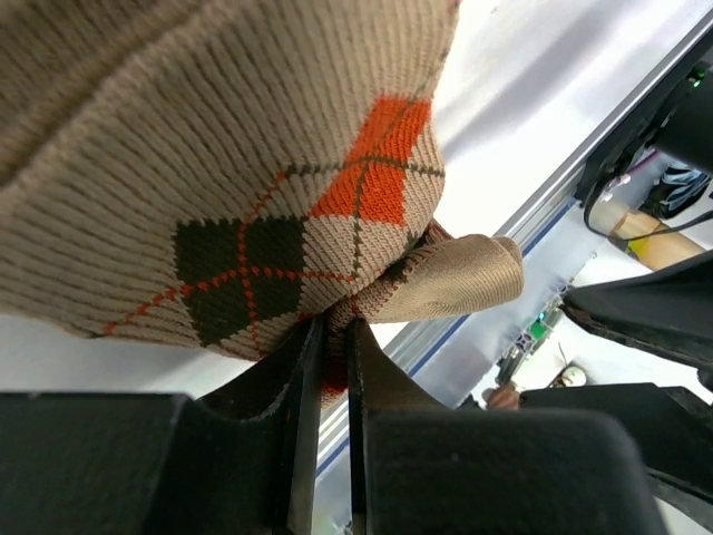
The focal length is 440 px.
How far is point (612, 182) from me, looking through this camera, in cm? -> Approximately 36.1 cm.
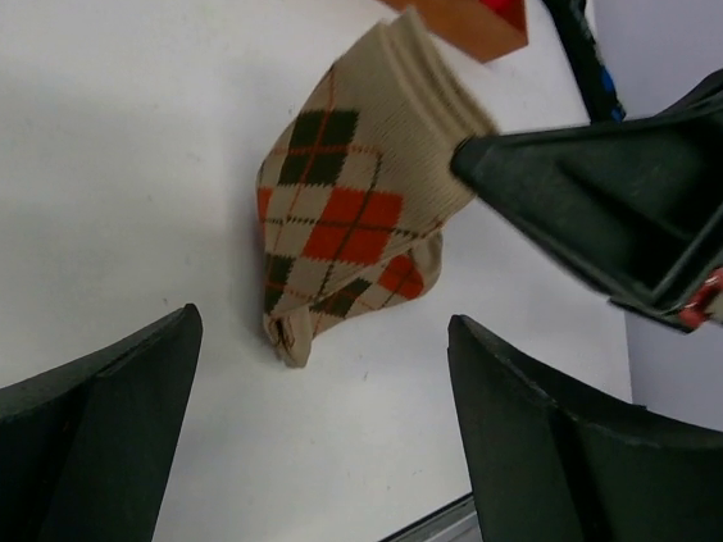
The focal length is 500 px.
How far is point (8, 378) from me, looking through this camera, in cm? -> Approximately 19.4 cm.
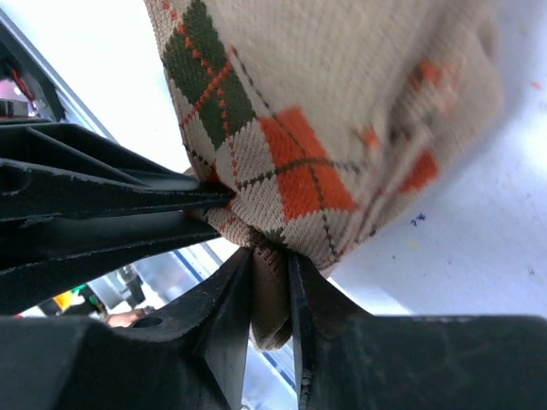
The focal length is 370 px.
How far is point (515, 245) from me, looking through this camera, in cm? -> Approximately 8.5 cm.
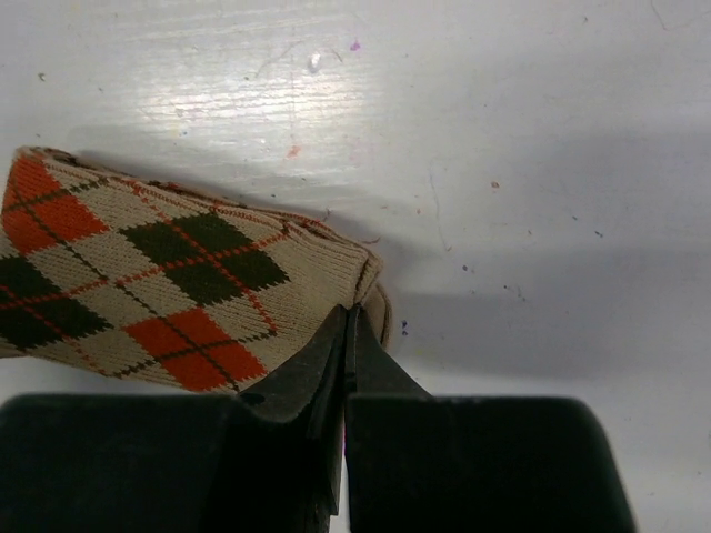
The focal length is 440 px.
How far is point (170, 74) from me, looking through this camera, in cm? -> Approximately 15.9 cm.
